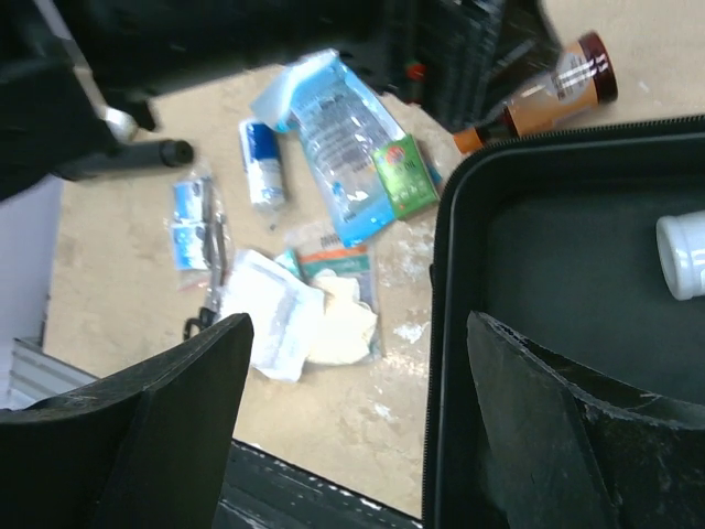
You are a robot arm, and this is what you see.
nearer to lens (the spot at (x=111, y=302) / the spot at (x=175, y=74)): the spot at (x=175, y=74)
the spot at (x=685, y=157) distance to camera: 21 centimetres
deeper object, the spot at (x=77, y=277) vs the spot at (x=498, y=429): the spot at (x=77, y=277)
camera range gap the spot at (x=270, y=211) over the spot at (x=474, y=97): 21 centimetres
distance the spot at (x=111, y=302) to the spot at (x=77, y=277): 9 centimetres
